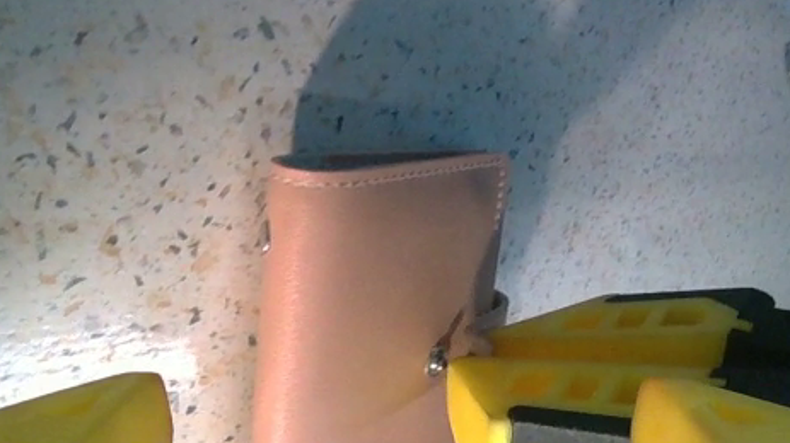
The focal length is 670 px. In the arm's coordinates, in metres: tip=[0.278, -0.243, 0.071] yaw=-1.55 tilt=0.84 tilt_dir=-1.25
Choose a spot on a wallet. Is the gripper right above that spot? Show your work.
Wallet: at (381, 258)
Where the gripper would land: (183, 285)
Error right in the image: about 0.035 m
Error up in the image: about 0.002 m
Image right, in the arm's axes = (cos(yaw), sin(yaw)) = (cos(-1.55), sin(-1.55)) = (0.021, -1.000)
Image up, in the arm's axes = (-sin(yaw), cos(yaw)) = (1.000, 0.021)
Move = error right * image right + error up * image up = 0.035 * (0.021, -1.000) + 0.002 * (1.000, 0.021) = (0.003, -0.035) m
Goal = tip + move = (0.278, -0.243) + (0.003, -0.035) = (0.281, -0.278) m
Length of the move = sqrt(0.003^2 + (-0.035)^2) = 0.035 m
Lined up (within 0.02 m)? 0.035 >= 0.02, so no
